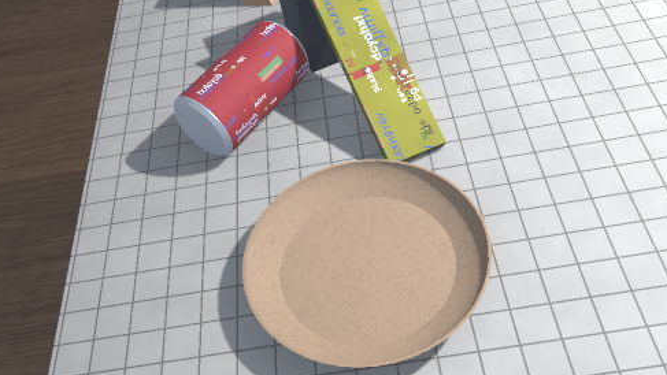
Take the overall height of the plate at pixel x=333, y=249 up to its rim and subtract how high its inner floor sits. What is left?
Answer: 1.8 centimetres
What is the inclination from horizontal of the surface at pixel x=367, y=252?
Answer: 0°
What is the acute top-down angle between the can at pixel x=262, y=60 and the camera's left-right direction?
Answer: 54°
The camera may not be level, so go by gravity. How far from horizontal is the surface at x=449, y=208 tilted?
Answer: 34°
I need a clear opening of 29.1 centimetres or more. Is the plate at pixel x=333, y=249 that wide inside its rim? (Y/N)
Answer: N
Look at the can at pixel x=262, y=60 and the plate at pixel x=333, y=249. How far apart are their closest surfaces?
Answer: 7.5 centimetres
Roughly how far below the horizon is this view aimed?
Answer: 49°
